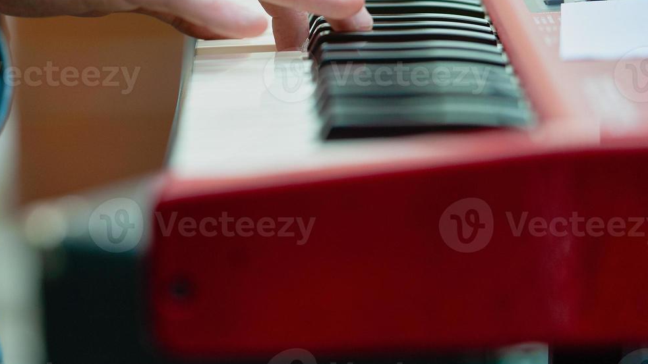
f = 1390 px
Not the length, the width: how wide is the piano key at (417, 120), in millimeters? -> Somewhere near 11 mm.
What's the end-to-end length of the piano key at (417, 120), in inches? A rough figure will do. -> My estimate is 3 in.
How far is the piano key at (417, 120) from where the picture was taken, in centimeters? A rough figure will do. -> It's 59 cm away.
